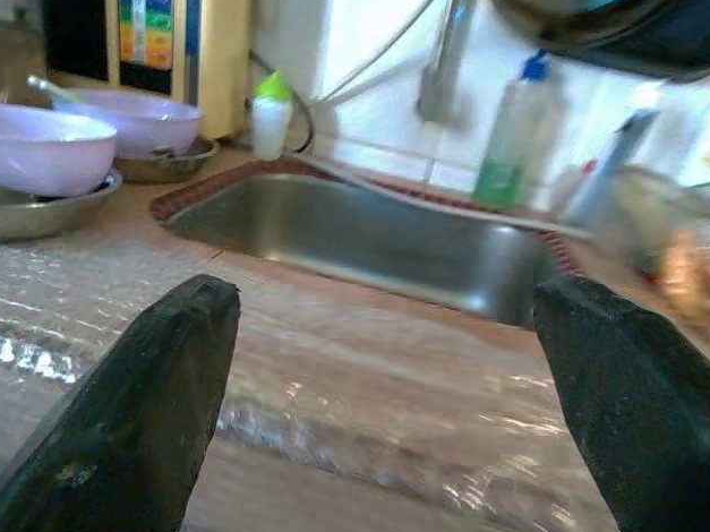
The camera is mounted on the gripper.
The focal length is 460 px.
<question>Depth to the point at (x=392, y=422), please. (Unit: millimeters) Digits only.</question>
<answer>207</answer>
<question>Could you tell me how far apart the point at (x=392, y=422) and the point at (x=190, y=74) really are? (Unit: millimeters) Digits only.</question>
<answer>491</answer>
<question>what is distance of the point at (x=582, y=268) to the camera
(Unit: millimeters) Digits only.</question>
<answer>477</answer>
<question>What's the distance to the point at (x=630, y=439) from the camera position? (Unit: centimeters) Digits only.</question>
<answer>7.1</answer>
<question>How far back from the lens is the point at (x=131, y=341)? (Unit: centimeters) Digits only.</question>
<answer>6.8</answer>
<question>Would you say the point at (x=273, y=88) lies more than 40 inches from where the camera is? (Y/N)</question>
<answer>N</answer>
